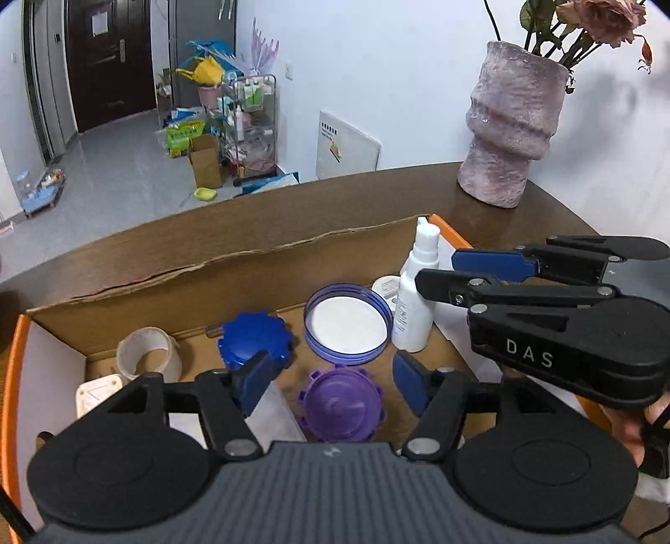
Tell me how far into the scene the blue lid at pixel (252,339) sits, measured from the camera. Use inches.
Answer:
about 8.2in
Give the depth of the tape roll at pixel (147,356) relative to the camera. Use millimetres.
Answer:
about 200mm
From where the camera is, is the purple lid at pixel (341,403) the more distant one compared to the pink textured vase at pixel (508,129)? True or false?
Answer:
false
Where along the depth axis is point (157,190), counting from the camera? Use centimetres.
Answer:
about 180.4cm
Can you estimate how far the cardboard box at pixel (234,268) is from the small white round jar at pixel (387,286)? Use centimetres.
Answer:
about 12.9cm
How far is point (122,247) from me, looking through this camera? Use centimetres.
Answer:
about 29.1cm
